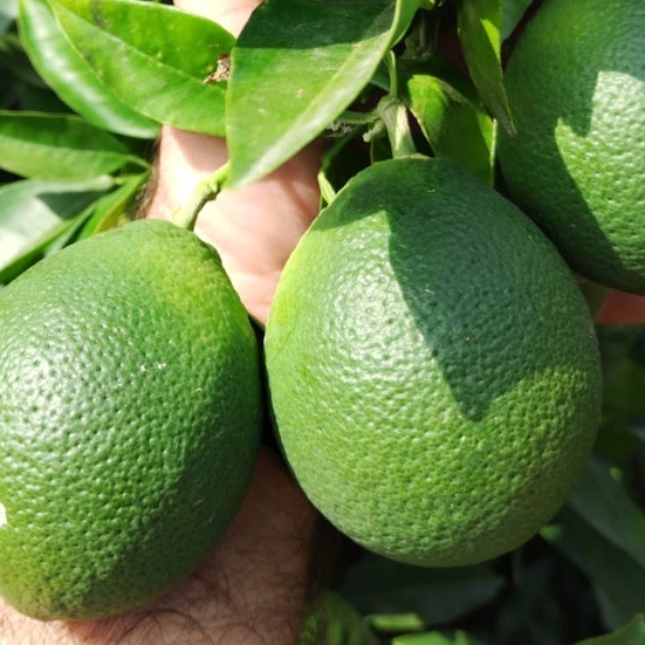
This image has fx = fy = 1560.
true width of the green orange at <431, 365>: 61mm.
